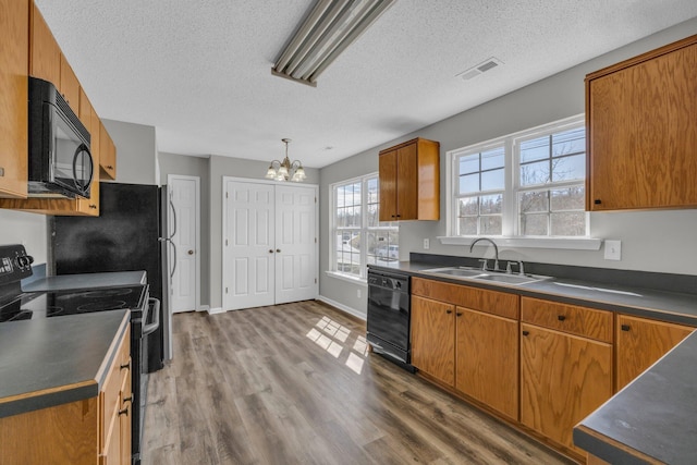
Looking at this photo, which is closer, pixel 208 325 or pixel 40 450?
pixel 40 450

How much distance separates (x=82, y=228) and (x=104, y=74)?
4.07 feet

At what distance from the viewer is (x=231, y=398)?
2430mm

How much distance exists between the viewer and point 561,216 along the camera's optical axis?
2406 mm

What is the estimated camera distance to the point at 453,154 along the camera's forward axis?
128 inches

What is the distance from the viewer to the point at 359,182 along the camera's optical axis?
477 centimetres

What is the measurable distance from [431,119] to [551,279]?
1.92m

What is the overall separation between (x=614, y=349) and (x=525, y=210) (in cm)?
133

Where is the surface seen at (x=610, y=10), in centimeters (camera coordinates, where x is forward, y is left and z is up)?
(168, -140, 119)

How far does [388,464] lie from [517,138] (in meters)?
2.60

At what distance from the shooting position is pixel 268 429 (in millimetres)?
2053

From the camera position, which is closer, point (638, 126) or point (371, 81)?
point (638, 126)

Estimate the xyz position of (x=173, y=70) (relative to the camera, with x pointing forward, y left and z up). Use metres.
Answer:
(2.29, 1.28, 1.18)

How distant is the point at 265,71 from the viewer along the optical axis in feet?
7.57

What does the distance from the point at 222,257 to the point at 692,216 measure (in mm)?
4973

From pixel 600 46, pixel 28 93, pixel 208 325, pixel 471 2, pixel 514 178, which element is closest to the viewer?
pixel 28 93

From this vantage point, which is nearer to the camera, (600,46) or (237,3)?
(237,3)

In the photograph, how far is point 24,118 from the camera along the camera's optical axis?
1.05 meters

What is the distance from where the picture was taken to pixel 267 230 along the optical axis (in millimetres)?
5227

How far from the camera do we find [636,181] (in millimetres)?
1687

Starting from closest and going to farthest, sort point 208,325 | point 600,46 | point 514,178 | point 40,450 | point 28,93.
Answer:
point 40,450 < point 28,93 < point 600,46 < point 514,178 < point 208,325

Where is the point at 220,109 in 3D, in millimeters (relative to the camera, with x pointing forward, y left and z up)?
(3027, 1236, 1189)

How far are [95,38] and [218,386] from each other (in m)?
2.60
